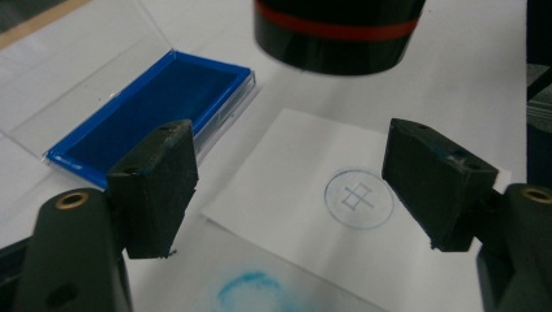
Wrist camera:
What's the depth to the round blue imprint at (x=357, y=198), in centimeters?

16.6 cm, roughly.

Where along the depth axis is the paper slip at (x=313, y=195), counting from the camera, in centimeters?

Its depth is about 17.0 cm.

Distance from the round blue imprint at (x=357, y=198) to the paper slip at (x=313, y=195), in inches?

That's roughly 1.0 in.

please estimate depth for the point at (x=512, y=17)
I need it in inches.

Roughly 10.6 in.

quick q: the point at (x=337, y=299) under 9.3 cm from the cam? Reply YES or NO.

NO

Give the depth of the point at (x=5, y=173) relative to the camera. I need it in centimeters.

That's 20.2 cm.

